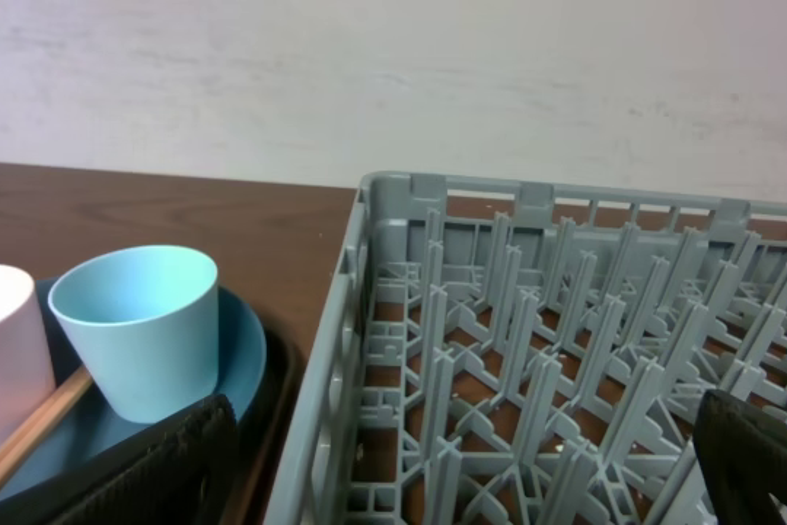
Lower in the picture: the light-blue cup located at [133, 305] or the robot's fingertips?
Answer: The robot's fingertips are lower in the picture.
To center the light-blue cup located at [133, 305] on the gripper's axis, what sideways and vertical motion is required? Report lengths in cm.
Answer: The gripper should go 19.2 centimeters left and 6.9 centimeters down.
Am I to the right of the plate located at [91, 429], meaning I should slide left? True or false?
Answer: True.
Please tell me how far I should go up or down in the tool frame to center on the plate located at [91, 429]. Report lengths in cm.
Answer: The gripper's vertical error to the plate located at [91, 429], expressed in its own frame, is 12.5 centimeters down.
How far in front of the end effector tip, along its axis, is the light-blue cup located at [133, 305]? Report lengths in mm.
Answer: 169 millimeters.
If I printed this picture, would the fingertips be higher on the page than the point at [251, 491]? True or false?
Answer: True.
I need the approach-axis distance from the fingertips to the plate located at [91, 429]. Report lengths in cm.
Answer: That'd be 12.7 centimeters.
